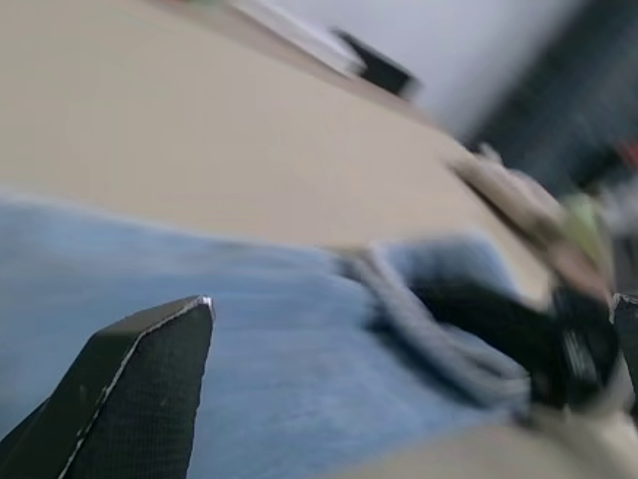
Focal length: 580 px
the towel at x=259, y=336 distance from viewpoint	191 millimetres
Distance (the towel at x=259, y=336, the point at x=329, y=76)	614 millimetres
camera range to the point at x=402, y=449	205 millimetres
depth to the point at x=161, y=396	80 millimetres
sensor-to-point at x=358, y=266 distance	266 millimetres
